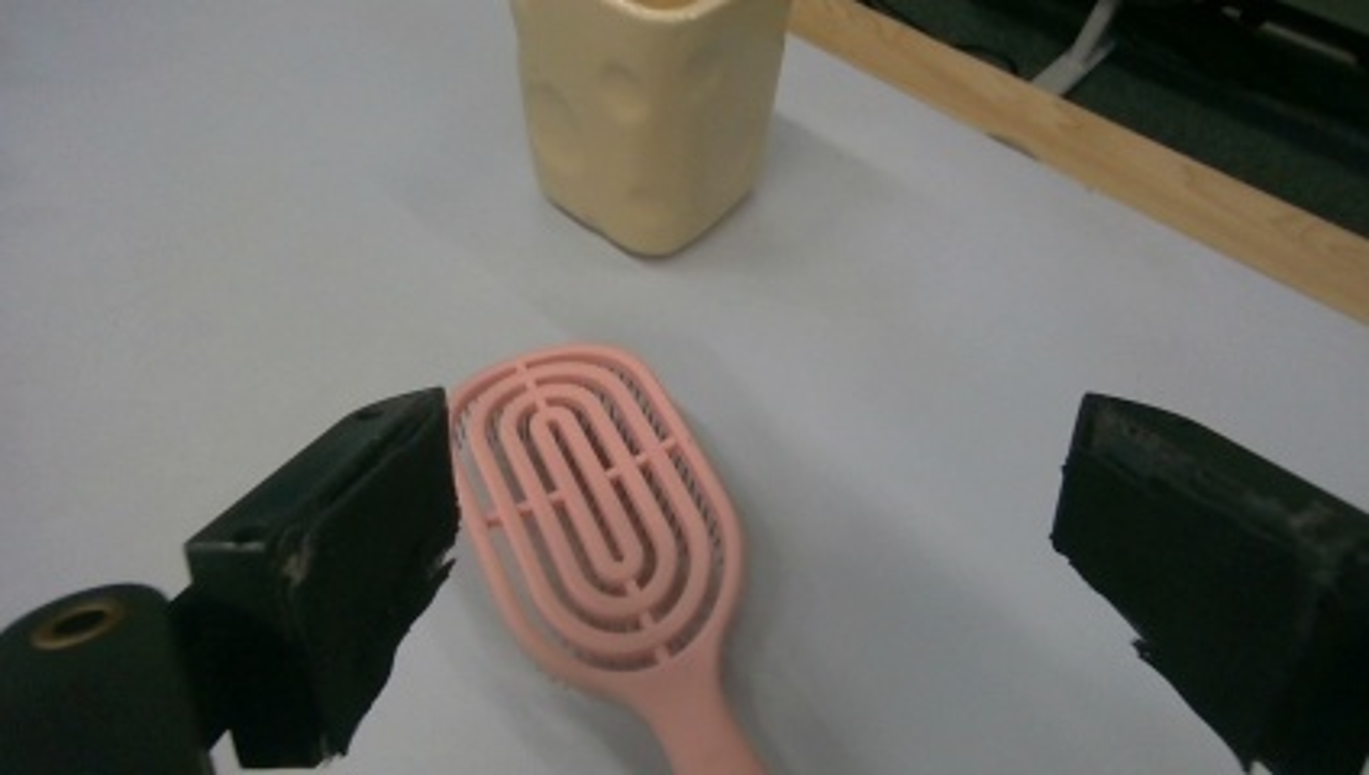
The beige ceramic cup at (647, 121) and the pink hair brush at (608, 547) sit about 142 mm from each other.
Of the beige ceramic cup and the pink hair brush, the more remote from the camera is the beige ceramic cup.
